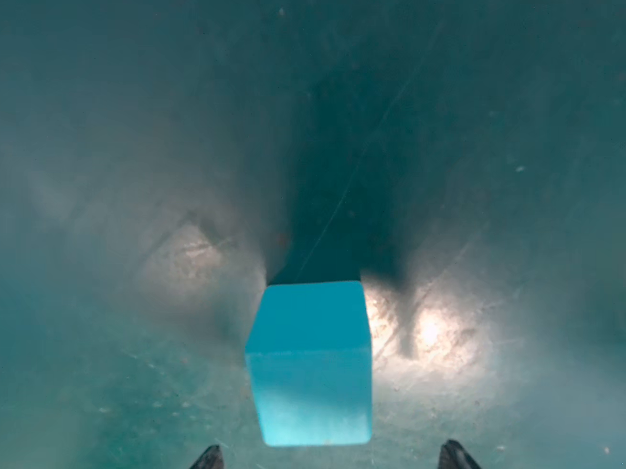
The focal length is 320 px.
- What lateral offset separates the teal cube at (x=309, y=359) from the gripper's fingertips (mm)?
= left by 4
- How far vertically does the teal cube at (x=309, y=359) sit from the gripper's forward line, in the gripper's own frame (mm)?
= up by 37
